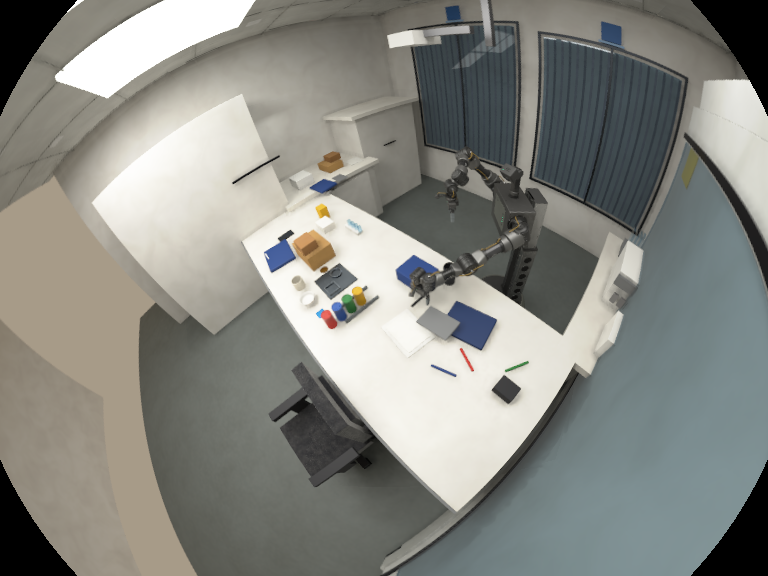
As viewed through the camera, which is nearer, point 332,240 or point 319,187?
point 332,240

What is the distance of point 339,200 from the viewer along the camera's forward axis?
8.282 feet

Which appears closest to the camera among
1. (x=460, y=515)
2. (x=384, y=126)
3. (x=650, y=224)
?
(x=460, y=515)

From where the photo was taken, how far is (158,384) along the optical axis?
7.786 feet

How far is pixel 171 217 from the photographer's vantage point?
174.8 centimetres

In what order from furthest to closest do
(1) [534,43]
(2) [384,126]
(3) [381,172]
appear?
(3) [381,172] → (2) [384,126] → (1) [534,43]

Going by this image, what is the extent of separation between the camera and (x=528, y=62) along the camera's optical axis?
1.60 m

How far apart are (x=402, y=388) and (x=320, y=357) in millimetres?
522

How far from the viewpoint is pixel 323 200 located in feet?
8.52

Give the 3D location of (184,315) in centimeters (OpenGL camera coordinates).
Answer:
(-303.8, -41.9, -301.2)

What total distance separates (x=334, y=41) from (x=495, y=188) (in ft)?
10.28

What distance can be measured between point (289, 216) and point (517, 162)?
9.373ft

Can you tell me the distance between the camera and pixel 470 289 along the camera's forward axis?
1548 millimetres

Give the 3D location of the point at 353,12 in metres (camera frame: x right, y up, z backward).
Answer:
(-0.401, 3.625, -1.887)

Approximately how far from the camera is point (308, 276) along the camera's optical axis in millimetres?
1881

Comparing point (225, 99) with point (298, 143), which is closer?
point (225, 99)

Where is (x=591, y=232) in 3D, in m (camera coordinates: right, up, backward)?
(2.567, 0.687, -2.347)

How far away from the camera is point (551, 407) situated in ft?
4.59

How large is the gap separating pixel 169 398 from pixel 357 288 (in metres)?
3.05

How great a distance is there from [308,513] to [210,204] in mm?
2915

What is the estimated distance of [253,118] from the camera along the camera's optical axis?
233.9 centimetres

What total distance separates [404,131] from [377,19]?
2.03 meters
